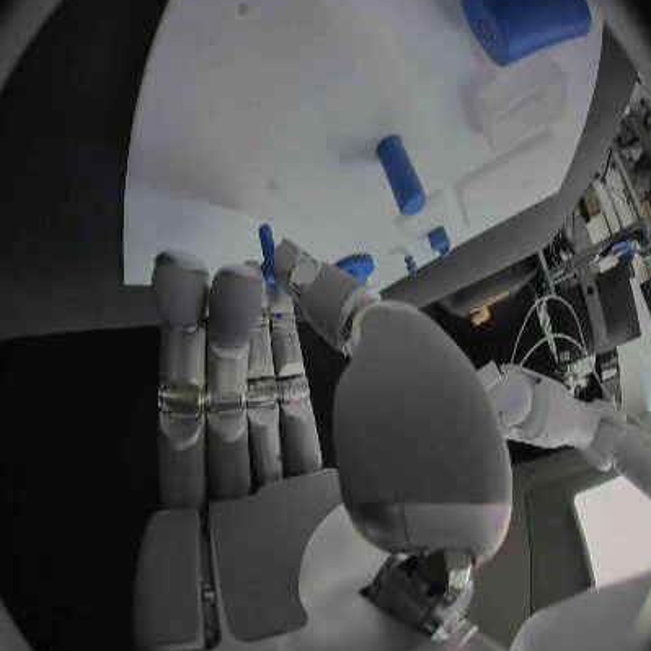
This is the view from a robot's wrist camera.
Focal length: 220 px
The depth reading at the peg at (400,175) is 10.8 cm.
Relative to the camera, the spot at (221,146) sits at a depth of 9.3 cm.
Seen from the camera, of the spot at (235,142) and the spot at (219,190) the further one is the spot at (219,190).
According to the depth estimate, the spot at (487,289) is 116.6 cm from the camera.
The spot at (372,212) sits 19.1 cm from the camera.
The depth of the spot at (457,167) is 15.5 cm.
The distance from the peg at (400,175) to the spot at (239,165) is 9.0 cm.
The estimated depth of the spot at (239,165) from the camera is 10.9 cm.
